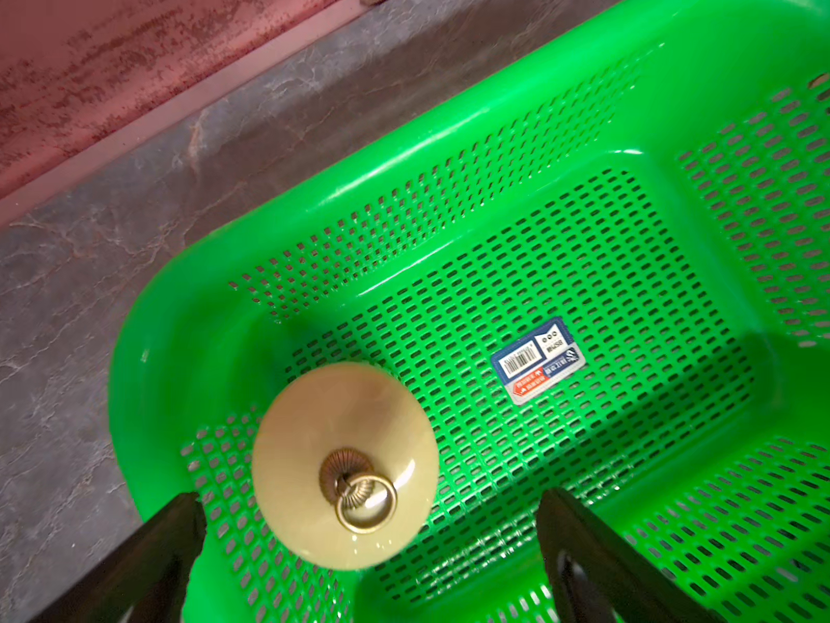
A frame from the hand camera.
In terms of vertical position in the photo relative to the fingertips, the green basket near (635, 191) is further up.
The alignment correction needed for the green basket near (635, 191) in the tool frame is 7 inches right and 2 inches up.
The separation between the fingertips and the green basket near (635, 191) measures 11 inches.
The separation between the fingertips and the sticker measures 7 inches.
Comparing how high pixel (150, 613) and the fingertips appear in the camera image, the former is lower.
